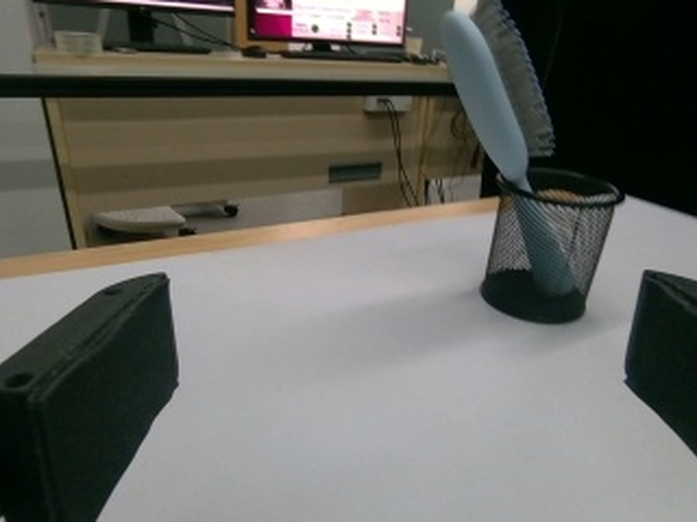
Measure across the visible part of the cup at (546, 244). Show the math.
True size ~ 7.5 cm
Edge pixels: (495, 229), (597, 260)
Size in the image = sqrt((597 - 495)**2 + (260 - 229)**2) = 107 px
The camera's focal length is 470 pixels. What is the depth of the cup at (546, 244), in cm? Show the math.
Depth = focal length * true size / size in the image = 470 * 7.5 / 107 = 32.9 cm
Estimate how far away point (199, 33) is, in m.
1.776
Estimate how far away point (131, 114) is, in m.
1.288
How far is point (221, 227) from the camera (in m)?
2.111
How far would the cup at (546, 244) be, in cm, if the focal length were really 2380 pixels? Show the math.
Depth = focal length * true size / size in the image = 2380 * 7.5 / 107 = 166.8 cm
